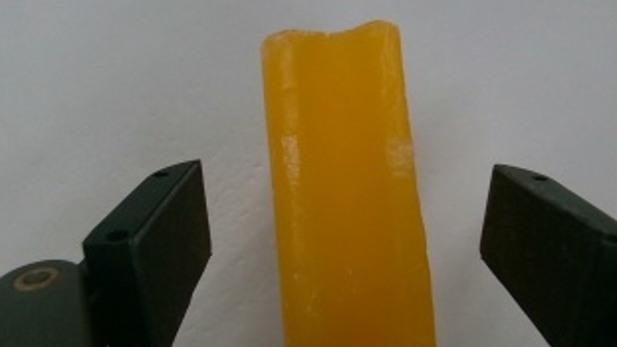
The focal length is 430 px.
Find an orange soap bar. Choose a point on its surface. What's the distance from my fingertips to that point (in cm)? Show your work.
Where the fingertips would meet: at (336, 183), depth ≈ 10.8 cm
Orange soap bar: at (350, 232), depth ≈ 8.3 cm
Forward = object depth − fingertip depth = 8.3 − 10.8 = -2.5 cm
Right of the fingertips ≈ 0.2 cm
Down from the fingertips ≈ 1.0 cm
Distance = √(forward² + right² + down²) = √((-2.5)² + 0.2² + 1.0²) = 2.7 cm
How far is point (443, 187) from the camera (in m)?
0.151
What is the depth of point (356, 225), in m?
0.083
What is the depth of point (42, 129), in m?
0.156
